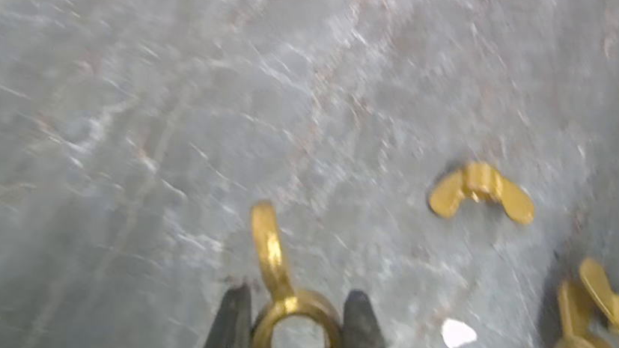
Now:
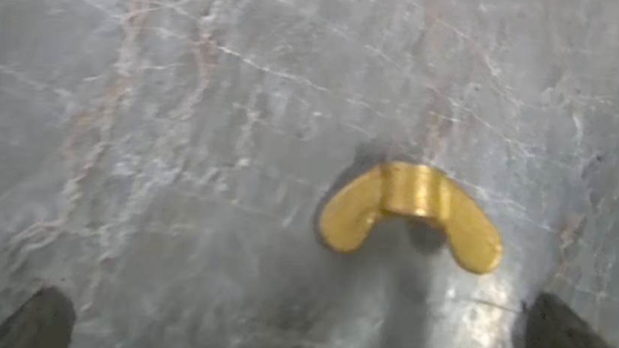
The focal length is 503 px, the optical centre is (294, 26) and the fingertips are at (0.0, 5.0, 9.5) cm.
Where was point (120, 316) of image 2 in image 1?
[326, 246]
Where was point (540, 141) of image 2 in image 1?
[558, 161]
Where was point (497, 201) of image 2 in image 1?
[533, 194]
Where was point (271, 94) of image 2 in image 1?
[395, 133]
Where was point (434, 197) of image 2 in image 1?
[492, 181]
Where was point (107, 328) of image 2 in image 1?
[320, 251]
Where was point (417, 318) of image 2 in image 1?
[490, 256]
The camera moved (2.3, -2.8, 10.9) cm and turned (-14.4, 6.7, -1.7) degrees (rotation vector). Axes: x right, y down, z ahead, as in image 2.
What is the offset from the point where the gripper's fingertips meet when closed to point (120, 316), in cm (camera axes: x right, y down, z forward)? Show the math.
Match in image 1: (326, 246)
Lens distortion: small
Corrected for the turn = (326, 246) rotated by (14.4, -6.7, 1.7) degrees = (262, 108)
Disparity in y = 108 - 316 = -208 px
Pixels from centre = 108 - 26 = 82 px
Depth = (focal length × move down - pixels from centre × move ahead) / disparity = (503 × (-2.8) - 82 × 10.9) / (-208) = (-1408.4 - 893.8) / (-208) = -2302.2 / (-208) = 11.1 cm
Right of the camera ≈ -3.9 cm
Down from the camera ≈ 6.0 cm
Offset = (right, down, depth) - fingertips = (-3.9, 6.0, 11.1) - (0.0, 5.0, 9.5) = (-3.9, 1.0, 1.6) cm
Between the fingers? maybe
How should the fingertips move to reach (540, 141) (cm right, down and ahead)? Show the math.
Match in image 1: (558, 161)
Lens distortion: small
Corrected for the turn = (558, 161) rotated by (14.4, -6.7, 1.7) degrees = (477, 34)
Disparity in y = 34 - 141 = -107 px
Pixels from centre = 34 - 26 = 8 px
Depth = (focal length × move down - pixels from centre × move ahead) / disparity = (503 × (-2.8) - 8 × 10.9) / (-107) = (-1408.4 - 87.2) / (-107) = -1495.6 / (-107) = 14.0 cm
Right of the camera ≈ 6.9 cm
Down from the camera ≈ 3.0 cm
Offset = (right, down, depth) - fingertips = (6.9, 3.0, 14.0) - (0.0, 5.0, 9.5) = (6.9, -2.0, 4.5) cm
Between the fingers? no
